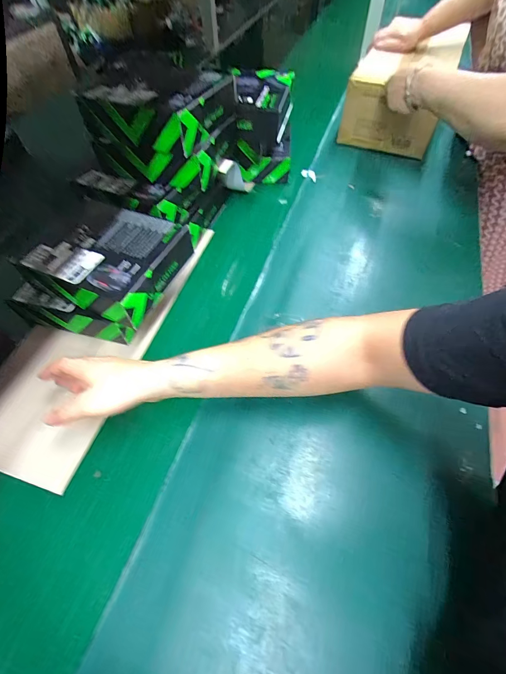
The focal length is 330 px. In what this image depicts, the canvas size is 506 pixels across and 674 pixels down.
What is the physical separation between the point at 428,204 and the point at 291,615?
71.8 cm

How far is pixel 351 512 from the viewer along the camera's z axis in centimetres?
35.4

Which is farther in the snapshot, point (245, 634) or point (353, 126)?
point (353, 126)

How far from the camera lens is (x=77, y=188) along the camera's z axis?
1.775ft

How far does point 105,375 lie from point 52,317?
0.21 metres

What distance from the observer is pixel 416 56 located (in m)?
0.81

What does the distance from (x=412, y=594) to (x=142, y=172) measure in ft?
2.14

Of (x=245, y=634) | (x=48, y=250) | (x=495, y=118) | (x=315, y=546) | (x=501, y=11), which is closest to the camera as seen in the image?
(x=245, y=634)

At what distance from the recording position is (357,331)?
0.32 meters

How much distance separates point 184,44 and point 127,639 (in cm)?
193.6

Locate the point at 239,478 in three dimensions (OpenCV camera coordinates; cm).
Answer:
(-1.5, 15.9, 36.4)

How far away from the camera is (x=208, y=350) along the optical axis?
0.35 metres

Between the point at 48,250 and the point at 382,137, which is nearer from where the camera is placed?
the point at 48,250

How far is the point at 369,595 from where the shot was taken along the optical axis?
1.037 ft

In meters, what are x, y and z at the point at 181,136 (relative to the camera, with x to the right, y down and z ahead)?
(-0.099, -0.278, 0.452)

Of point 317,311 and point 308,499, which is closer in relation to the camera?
point 308,499

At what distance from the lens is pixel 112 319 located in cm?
44.2

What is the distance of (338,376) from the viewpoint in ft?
1.10

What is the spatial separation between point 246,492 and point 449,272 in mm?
477

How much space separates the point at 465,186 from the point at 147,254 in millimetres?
680

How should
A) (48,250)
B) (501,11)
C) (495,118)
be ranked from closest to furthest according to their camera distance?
(48,250) < (495,118) < (501,11)

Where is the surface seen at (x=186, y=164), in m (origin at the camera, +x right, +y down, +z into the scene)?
(-0.099, -0.259, 0.489)

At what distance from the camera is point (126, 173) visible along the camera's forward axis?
0.54 m
